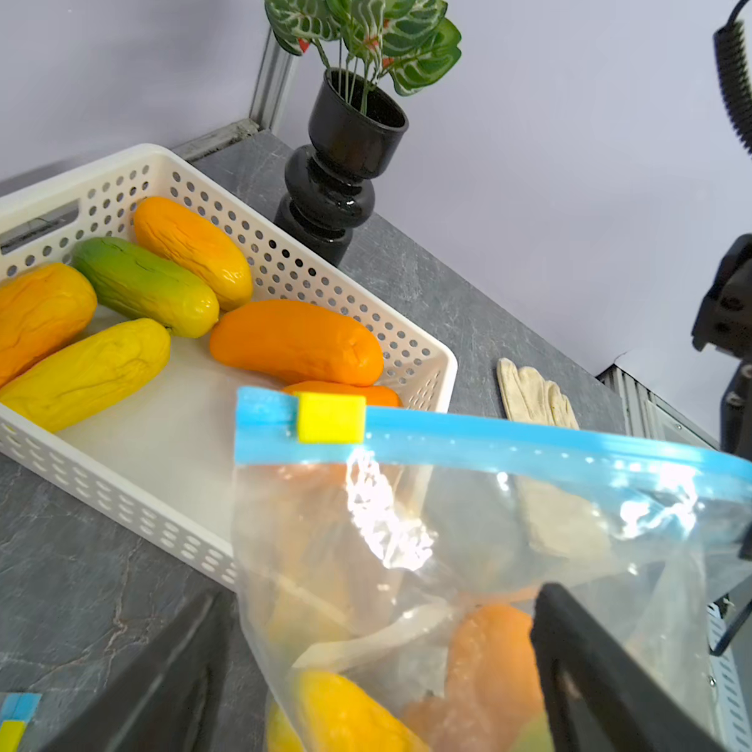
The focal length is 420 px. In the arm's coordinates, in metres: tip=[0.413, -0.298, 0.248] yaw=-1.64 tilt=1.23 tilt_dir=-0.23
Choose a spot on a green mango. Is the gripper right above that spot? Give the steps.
Green mango: at (141, 286)
Where the gripper would land: (212, 712)
Error right in the picture ≈ -0.123 m
Error up in the picture ≈ 0.240 m
Picture right, in the arm's axes = (cos(yaw), sin(yaw)) = (cos(-1.64), sin(-1.64)) = (-0.069, -0.998)
Picture up, in the arm's axes = (-sin(yaw), cos(yaw)) = (0.998, -0.069)
Move = error right × picture right + error up × picture up = -0.123 × (-0.069, -0.998) + 0.240 × (0.998, -0.069) = (0.248, 0.106) m
New position = tip + move = (0.413, -0.298) + (0.248, 0.106) = (0.661, -0.192) m
Length of the move = √(0.248² + 0.106²) = 0.270 m
Lined up (within 0.02 m)? 0.270 ≥ 0.02, so no
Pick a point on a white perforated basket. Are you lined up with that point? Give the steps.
White perforated basket: at (141, 460)
Where the gripper would land: (212, 712)
Error right in the picture ≈ -0.084 m
Error up in the picture ≈ 0.132 m
Picture right, in the arm's axes = (cos(yaw), sin(yaw)) = (cos(-1.64), sin(-1.64)) = (-0.069, -0.998)
Picture up, in the arm's axes = (-sin(yaw), cos(yaw)) = (0.998, -0.069)
Move = error right × picture right + error up × picture up = -0.084 × (-0.069, -0.998) + 0.132 × (0.998, -0.069) = (0.138, 0.075) m
New position = tip + move = (0.413, -0.298) + (0.138, 0.075) = (0.551, -0.223) m
Length of the move = √(0.138² + 0.075²) = 0.157 m
Lined up (within 0.02 m)? 0.157 ≥ 0.02, so no
